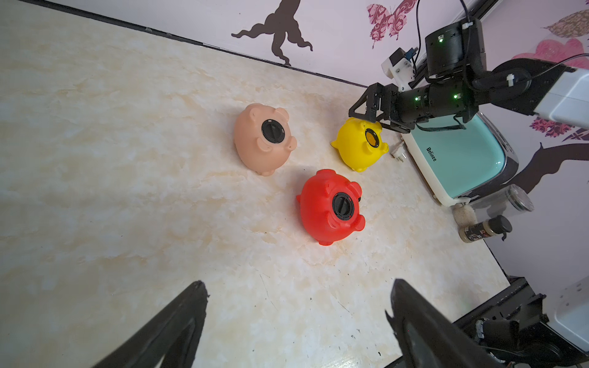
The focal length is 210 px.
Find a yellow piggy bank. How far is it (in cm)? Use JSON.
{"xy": [359, 143], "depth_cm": 46.1}
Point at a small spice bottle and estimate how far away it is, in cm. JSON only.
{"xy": [494, 226], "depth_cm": 51.0}
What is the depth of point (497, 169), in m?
0.506
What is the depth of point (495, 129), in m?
0.554
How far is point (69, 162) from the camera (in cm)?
29.7
